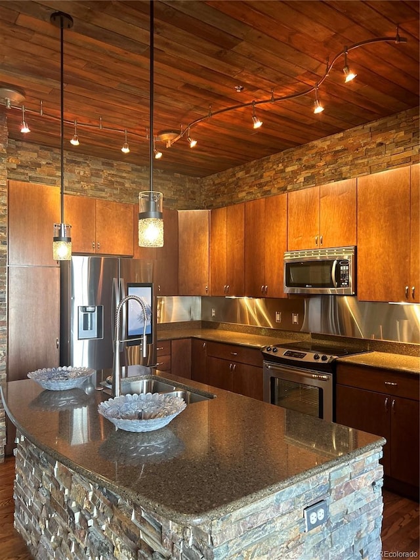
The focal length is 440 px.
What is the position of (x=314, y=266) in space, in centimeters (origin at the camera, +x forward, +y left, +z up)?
(411, -98, 13)

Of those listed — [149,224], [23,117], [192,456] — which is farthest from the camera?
[23,117]

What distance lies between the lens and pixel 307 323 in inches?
184

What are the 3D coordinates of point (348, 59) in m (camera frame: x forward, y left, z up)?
(2.88, -0.91, 1.45)

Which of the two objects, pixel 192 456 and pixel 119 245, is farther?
pixel 119 245

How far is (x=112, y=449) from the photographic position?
65.3 inches

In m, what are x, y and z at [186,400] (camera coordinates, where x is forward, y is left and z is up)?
(2.57, 0.14, -0.71)

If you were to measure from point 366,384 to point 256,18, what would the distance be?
2633mm

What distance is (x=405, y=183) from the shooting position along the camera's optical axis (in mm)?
3486

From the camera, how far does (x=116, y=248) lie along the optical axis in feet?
16.1

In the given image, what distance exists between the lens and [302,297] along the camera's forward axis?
4602 mm

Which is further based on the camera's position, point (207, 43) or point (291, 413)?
point (207, 43)

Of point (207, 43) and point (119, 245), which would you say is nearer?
point (207, 43)

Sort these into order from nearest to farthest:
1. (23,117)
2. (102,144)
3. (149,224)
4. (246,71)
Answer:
(149,224), (246,71), (23,117), (102,144)

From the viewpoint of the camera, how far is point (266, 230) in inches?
185

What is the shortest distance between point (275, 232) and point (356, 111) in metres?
1.37

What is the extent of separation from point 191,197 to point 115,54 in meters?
3.23

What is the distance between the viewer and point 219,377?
4.84m

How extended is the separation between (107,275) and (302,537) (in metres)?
3.30

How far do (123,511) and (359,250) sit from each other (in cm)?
296

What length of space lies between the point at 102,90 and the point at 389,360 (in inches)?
122

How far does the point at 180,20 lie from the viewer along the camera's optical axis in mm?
2459

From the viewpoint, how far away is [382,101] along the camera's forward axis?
11.7ft
